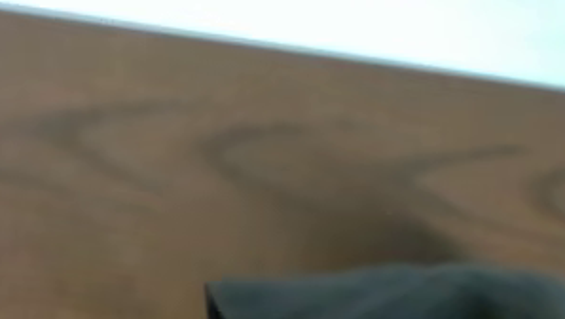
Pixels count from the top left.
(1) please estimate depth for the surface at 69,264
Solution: About 32.4 cm.
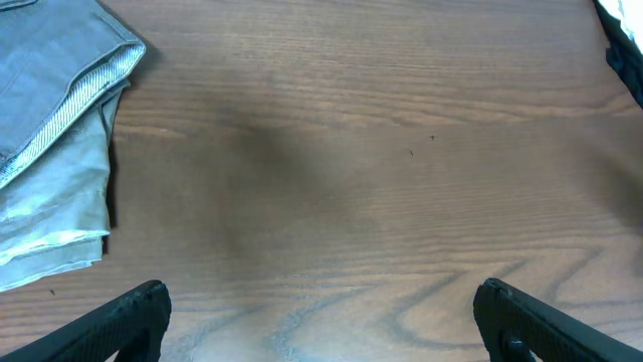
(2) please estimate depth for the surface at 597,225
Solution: About 40.9 cm.
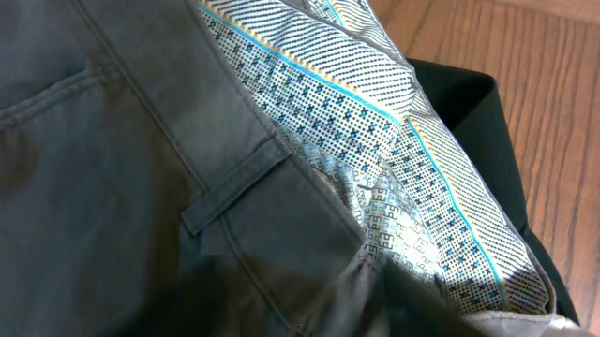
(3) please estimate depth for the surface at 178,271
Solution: About 10.1 cm.
